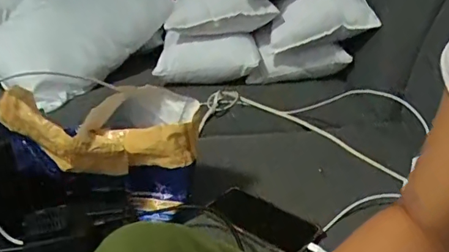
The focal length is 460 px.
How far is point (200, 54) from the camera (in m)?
1.131
